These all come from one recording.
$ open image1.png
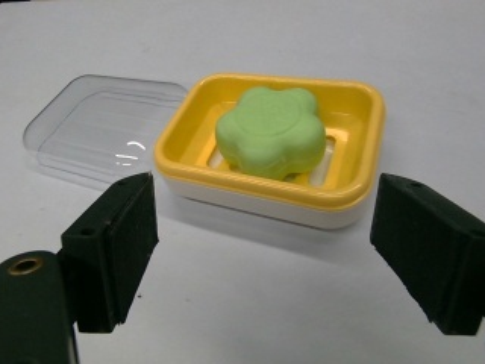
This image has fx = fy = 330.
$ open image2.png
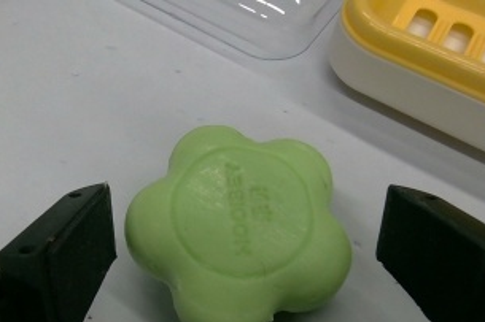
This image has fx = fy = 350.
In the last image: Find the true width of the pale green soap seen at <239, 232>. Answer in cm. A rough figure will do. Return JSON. {"value_cm": 6}
